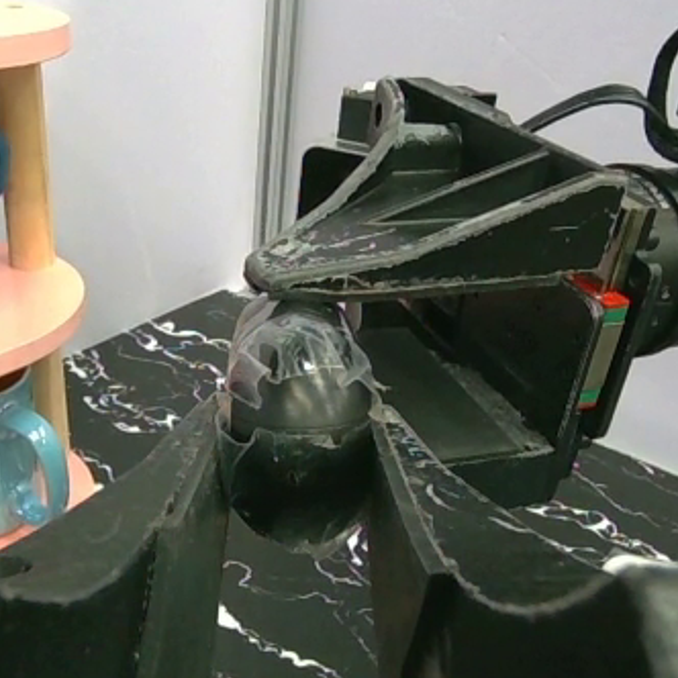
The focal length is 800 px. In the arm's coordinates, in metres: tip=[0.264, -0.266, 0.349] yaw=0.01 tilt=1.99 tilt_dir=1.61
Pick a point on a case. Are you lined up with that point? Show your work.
Case: at (299, 409)
Spot straight below the gripper: (294, 427)
Offset right in the picture ≈ 0.000 m
Offset up in the picture ≈ -0.024 m, after correcting for the viewing angle (in raw pixels, the point is above the landing spot)
Picture right, in the arm's axes = (cos(yaw), sin(yaw)) = (cos(0.01), sin(0.01)) = (1.000, 0.010)
Picture up, in the arm's axes = (-sin(yaw), cos(yaw)) = (-0.010, 1.000)
Move = offset right × picture right + offset up × picture up = 0.000 × (1.000, 0.010) + (-0.024) × (-0.010, 1.000) = (0.000, -0.024) m
Goal = tip + move = (0.264, -0.266) + (0.000, -0.024) = (0.264, -0.290) m
Length of the move = √(0.000² + (-0.024)²) = 0.024 m
Lined up (within 0.02 m)? 0.024 ≥ 0.02, so no
